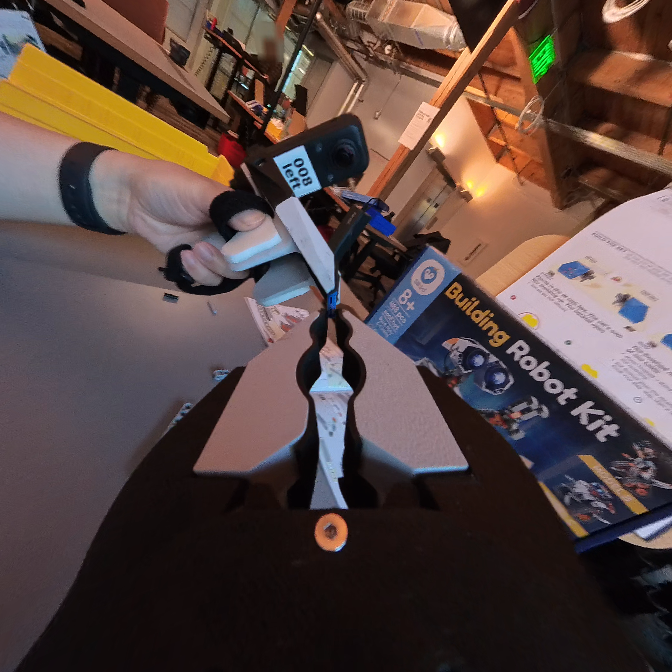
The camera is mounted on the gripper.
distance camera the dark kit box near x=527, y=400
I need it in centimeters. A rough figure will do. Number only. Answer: 27
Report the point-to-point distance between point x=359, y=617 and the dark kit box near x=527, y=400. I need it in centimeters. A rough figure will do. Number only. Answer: 29
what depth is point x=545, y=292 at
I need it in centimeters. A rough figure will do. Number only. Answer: 38
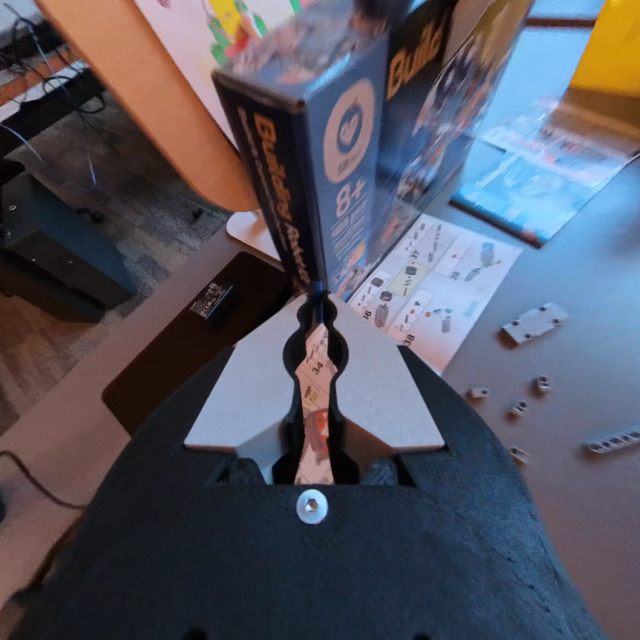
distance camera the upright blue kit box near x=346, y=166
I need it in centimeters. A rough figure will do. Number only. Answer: 16
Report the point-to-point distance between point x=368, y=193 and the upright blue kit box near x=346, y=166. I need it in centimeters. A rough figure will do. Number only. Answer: 5
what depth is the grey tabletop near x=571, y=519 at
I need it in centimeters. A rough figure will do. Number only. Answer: 20
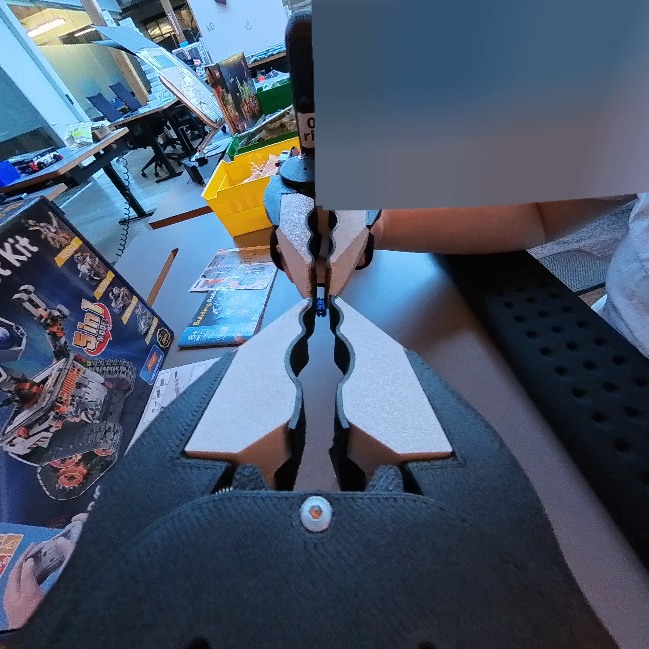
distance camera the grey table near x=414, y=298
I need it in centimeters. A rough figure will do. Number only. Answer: 37
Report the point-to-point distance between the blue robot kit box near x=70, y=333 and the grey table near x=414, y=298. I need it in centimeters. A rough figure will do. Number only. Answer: 39
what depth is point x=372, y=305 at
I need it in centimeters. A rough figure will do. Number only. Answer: 38
